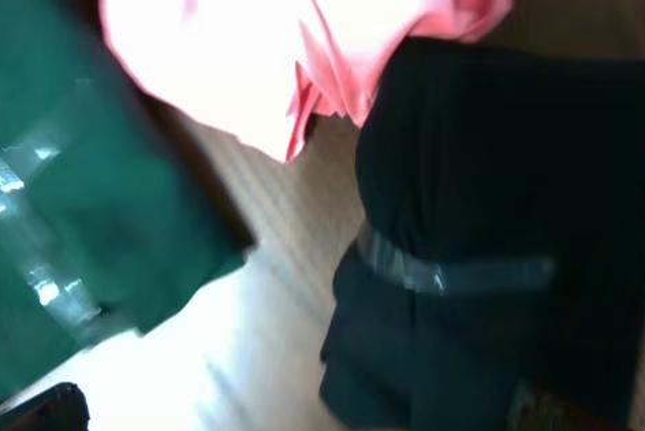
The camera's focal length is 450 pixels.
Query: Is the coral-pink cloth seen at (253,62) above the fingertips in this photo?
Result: yes
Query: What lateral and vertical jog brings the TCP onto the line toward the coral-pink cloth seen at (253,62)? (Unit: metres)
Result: left 0.01 meters / up 0.06 meters
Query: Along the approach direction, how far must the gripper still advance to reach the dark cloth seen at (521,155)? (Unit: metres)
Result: 0.09 meters
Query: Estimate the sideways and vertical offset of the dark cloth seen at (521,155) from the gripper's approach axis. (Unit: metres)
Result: right 0.08 meters / up 0.03 meters
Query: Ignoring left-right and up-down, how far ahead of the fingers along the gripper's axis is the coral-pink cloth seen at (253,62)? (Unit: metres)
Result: 0.12 meters
